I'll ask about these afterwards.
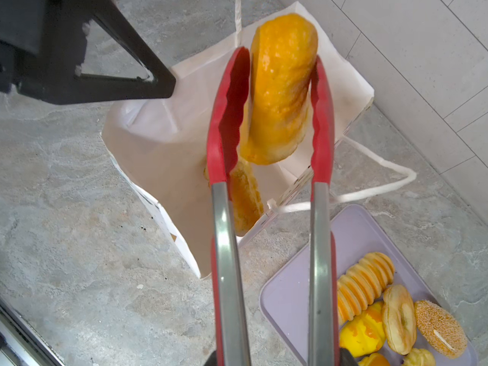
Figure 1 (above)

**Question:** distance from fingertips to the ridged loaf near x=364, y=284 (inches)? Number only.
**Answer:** 15

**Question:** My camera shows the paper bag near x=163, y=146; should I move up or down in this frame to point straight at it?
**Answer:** up

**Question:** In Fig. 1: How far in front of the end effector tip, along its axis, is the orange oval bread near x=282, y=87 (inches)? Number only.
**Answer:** 3

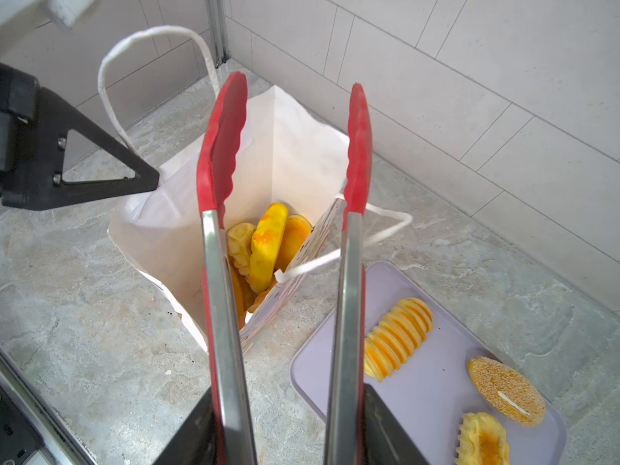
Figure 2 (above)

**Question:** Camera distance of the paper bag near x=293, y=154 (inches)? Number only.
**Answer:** 12

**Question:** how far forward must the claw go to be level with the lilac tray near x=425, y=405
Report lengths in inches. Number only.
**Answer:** 8

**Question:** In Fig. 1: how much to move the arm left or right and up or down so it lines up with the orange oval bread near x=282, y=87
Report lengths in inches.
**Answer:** 0 to the right, then 3 up

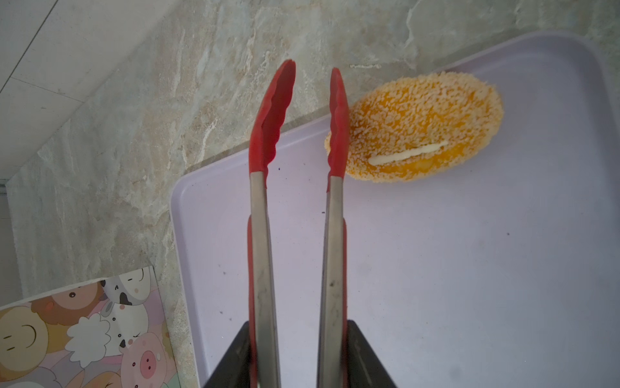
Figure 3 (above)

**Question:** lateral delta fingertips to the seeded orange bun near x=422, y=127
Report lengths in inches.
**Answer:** 3 to the right

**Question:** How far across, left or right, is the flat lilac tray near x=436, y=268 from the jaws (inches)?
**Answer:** 4 to the right

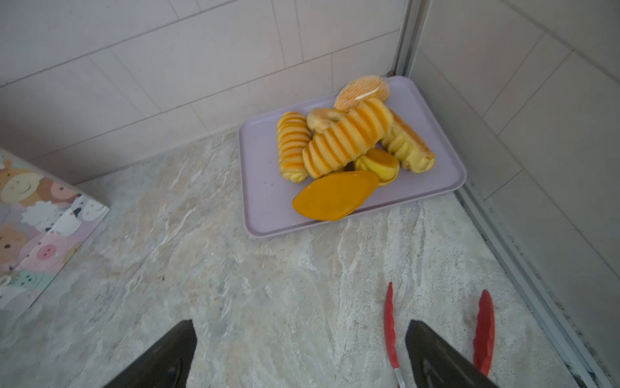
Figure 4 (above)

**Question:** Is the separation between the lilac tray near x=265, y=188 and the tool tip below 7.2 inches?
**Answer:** No

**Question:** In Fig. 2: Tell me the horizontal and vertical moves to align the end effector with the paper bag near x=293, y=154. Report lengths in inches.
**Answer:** 0 to the right, then 2 up

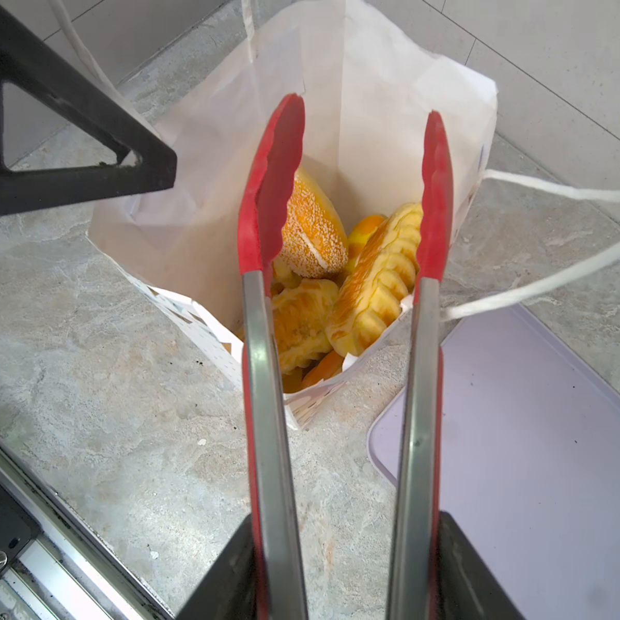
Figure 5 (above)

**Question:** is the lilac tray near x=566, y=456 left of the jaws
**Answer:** No

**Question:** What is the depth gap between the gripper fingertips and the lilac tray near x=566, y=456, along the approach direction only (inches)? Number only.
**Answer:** 10

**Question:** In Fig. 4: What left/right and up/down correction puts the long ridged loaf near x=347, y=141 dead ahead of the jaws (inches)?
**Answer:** 3 to the right, then 1 up

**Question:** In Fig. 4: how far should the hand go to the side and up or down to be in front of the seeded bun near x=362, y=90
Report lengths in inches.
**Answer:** 5 to the right, then 4 up

